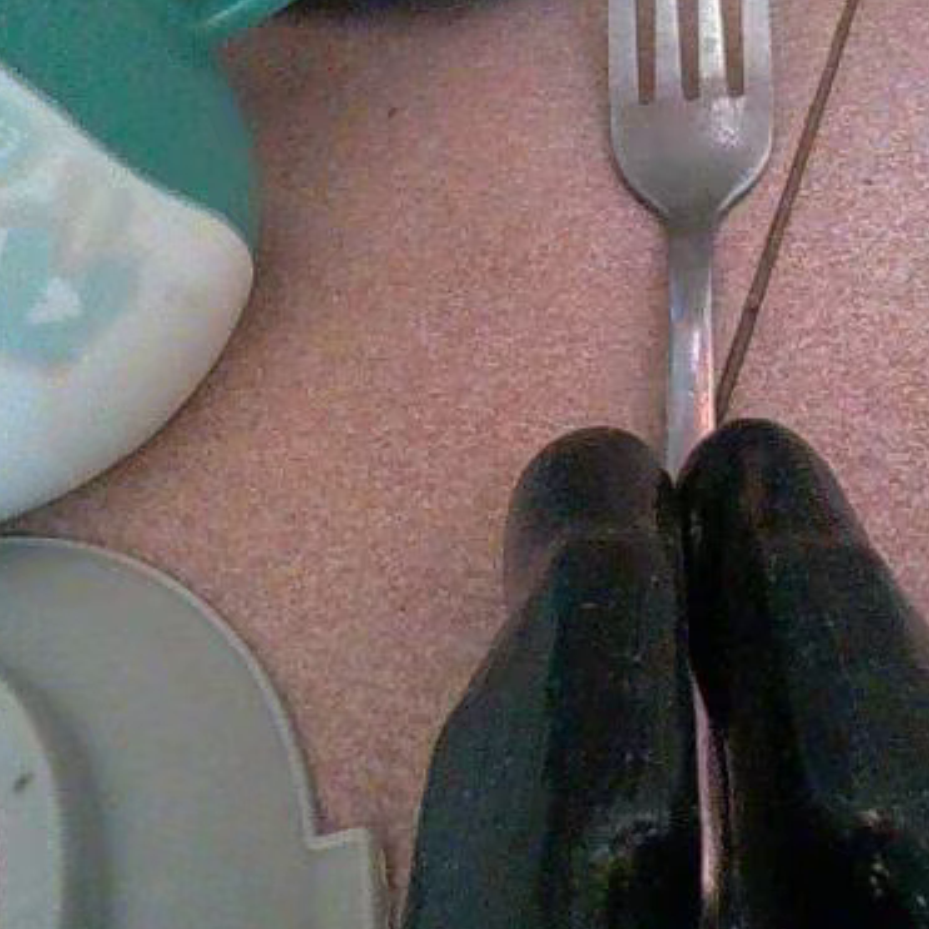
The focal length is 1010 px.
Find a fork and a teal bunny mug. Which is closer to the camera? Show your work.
Fork: pixel (689, 153), depth ≈ 13.7 cm
Teal bunny mug: pixel (33, 229), depth ≈ 8.5 cm
Compare the depths: 8.5 < 13.7
Closer to the camera: teal bunny mug
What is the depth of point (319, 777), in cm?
9.8
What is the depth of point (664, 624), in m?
0.069
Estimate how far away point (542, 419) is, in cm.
11.7
